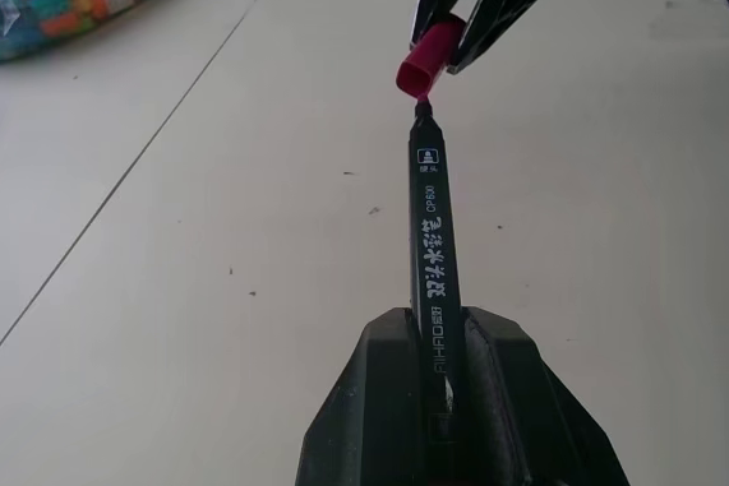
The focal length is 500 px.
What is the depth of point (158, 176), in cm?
29.1
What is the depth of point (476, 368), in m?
0.078
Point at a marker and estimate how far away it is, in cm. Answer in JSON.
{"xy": [428, 235], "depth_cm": 9.9}
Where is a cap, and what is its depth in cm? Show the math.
Location: (428, 63)
Edges: (414, 44), (446, 64)
Size in the image = √((446 − 414)² + (64 − 44)²) = 38 px
Actual size ≈ 1.0 cm
Depth = focal length × actual size / size in the image = 500 × 1.0 / 38 = 13.2 cm
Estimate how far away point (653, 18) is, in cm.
32.7
